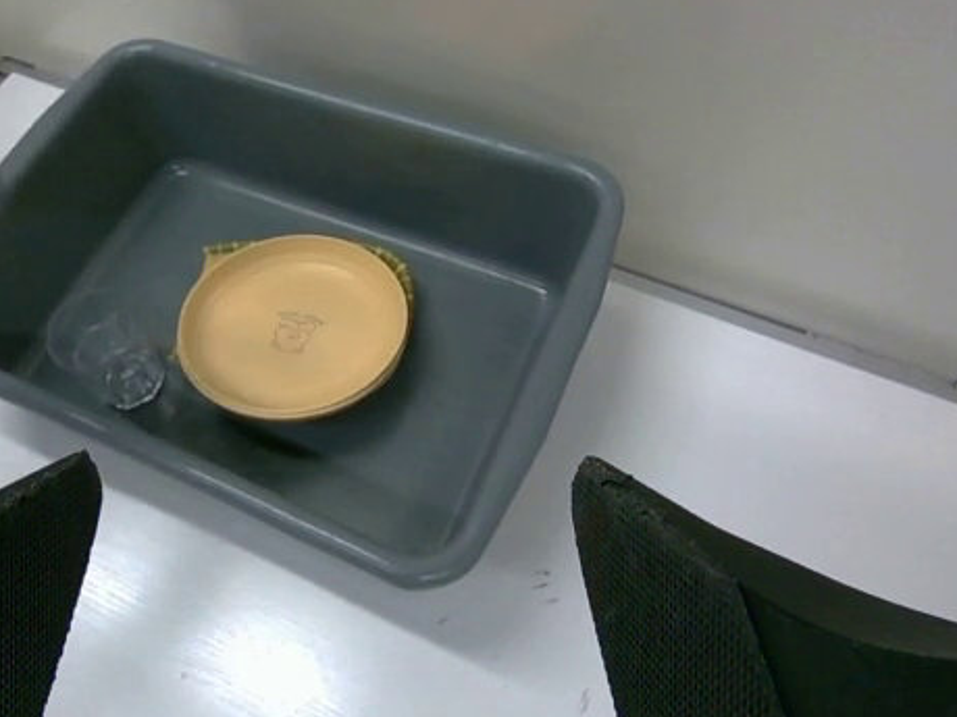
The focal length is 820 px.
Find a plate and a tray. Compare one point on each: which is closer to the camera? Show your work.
Plate: pixel (294, 325), depth ≈ 72.8 cm
Tray: pixel (173, 152), depth ≈ 85.9 cm
Comparison: 72.8 < 85.9
Answer: plate
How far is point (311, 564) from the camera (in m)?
0.67
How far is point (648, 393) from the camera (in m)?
0.71
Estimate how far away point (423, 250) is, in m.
0.80
